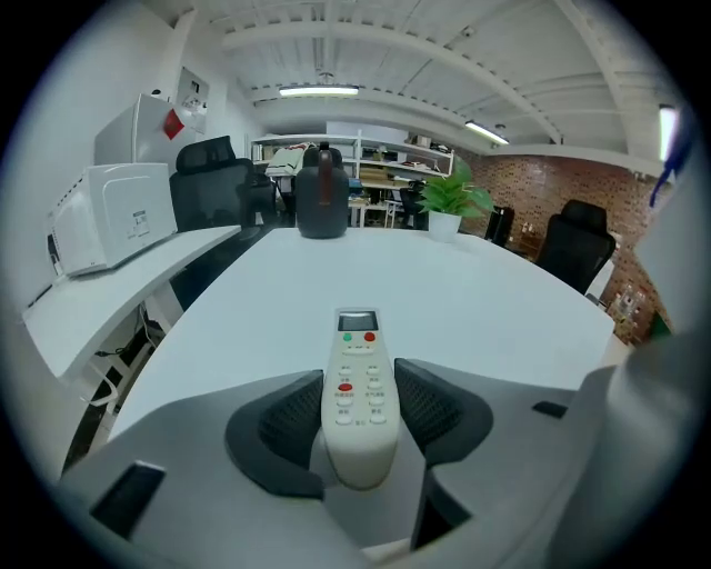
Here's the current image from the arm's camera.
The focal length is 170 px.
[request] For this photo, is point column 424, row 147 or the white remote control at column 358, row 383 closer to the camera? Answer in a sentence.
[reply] Of point column 424, row 147 and the white remote control at column 358, row 383, the shallower in depth is the white remote control at column 358, row 383.
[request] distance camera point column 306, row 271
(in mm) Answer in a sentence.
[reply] Point column 306, row 271 appears at a camera distance of 248 mm.
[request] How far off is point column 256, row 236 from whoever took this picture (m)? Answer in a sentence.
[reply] Measured from the camera, point column 256, row 236 is 0.565 m away.
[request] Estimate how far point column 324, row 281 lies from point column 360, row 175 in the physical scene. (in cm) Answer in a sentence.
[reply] The distance of point column 360, row 175 from point column 324, row 281 is about 320.1 cm.
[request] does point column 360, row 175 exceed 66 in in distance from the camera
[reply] Yes.
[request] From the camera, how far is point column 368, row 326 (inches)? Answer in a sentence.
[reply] The distance between the lens and point column 368, row 326 is 4.7 in.
